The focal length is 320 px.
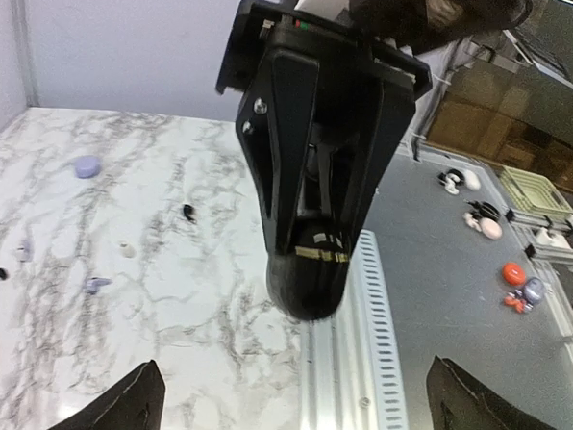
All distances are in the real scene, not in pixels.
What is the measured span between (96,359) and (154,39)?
24.49 inches

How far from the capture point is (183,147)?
579 mm

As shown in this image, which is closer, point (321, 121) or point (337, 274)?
point (337, 274)

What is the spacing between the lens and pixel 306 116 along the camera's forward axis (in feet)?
0.376

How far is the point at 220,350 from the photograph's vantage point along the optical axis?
33.4cm

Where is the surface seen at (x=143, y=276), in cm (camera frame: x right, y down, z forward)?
(-18.0, 7.7, 37.8)

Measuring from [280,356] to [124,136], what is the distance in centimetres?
50.2

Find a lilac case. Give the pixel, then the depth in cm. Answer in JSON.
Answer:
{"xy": [85, 165], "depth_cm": 48.5}

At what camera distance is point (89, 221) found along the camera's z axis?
418mm

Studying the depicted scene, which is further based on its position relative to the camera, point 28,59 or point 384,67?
point 28,59

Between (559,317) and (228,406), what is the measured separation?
1.990 feet

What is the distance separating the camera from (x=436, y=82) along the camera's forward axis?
637 millimetres

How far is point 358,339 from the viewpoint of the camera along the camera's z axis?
377mm

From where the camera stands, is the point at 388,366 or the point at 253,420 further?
the point at 388,366

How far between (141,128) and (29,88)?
16.53 inches

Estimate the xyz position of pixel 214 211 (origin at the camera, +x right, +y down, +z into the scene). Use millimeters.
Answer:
(-107, -6, 479)

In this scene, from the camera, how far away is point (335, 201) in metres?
0.130

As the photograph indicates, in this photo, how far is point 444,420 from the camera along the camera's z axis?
81mm
